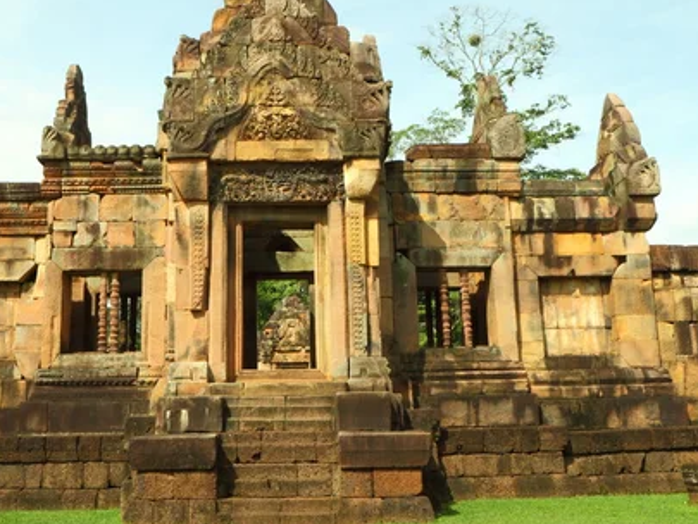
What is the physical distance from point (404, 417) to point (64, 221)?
6.10 metres

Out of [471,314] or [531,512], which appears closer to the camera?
[531,512]

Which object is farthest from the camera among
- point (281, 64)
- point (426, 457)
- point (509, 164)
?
point (509, 164)

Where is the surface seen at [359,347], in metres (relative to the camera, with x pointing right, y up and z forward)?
(0.13, -1.10, 10.71)

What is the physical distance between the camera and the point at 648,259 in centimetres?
1346

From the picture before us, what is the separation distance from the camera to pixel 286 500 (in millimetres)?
8843

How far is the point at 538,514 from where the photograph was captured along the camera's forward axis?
943cm

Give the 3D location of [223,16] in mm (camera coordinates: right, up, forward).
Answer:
(-1978, 3858, 12885)

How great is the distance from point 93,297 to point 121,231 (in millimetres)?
2239

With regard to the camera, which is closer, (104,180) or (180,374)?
(180,374)

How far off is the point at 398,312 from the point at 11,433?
19.5 ft

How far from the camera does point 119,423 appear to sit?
11696mm

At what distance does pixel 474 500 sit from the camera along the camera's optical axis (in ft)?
35.7

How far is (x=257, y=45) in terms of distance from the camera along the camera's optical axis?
37.1 ft

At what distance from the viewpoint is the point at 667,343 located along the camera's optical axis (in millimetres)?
13861

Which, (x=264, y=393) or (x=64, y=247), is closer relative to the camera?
(x=264, y=393)

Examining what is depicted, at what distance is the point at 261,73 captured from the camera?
11.1 metres

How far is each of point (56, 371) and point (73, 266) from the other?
1.60m

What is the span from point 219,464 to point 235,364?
6.74ft

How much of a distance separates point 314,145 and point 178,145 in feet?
5.96

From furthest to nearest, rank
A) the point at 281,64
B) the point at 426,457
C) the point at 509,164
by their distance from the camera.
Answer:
1. the point at 509,164
2. the point at 281,64
3. the point at 426,457

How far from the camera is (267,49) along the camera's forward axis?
11.3 meters

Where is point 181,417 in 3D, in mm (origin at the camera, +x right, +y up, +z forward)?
(-2028, -1890, 9945)
